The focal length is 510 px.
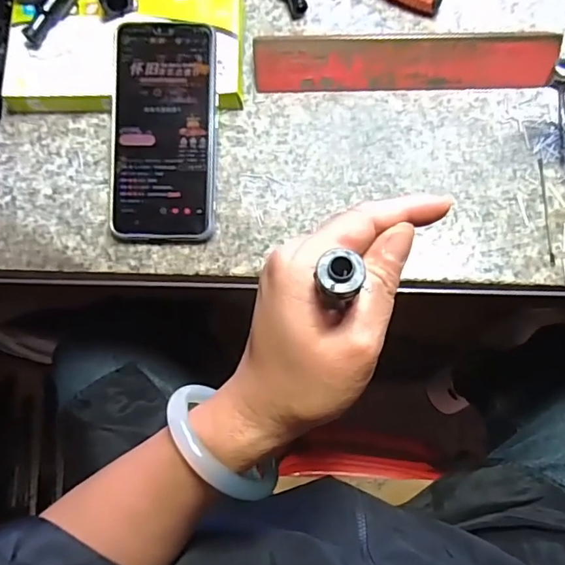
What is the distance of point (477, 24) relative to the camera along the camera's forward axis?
422mm

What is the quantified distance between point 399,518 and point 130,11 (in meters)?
0.46

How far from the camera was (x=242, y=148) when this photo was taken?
0.41 meters

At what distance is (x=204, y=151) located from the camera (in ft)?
1.28

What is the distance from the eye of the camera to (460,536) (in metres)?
0.40

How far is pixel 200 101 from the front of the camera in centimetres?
39.5

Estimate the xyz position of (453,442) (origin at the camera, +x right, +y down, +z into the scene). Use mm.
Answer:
(345, 322, 971)

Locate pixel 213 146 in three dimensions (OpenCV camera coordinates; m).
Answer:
(-0.049, -0.098, 0.393)

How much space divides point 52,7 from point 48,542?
382 millimetres

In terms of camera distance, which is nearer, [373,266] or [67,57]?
[373,266]

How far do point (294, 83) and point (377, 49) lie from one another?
0.07m

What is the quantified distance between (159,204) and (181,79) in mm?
94

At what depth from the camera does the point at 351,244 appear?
21.3 cm

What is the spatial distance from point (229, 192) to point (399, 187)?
129 mm

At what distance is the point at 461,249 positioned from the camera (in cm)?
36.8

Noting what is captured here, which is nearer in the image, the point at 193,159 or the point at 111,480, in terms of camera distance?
the point at 111,480

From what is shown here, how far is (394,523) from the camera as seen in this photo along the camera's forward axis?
0.40 m

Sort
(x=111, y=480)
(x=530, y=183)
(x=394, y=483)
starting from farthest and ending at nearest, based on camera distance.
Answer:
(x=394, y=483), (x=530, y=183), (x=111, y=480)

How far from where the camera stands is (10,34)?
440 mm

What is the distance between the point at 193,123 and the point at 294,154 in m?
0.08

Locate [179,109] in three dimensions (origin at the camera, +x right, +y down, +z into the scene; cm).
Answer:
(-7.3, -12.5, 39.7)

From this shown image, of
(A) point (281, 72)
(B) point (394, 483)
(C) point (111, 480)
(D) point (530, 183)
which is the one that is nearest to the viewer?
(C) point (111, 480)
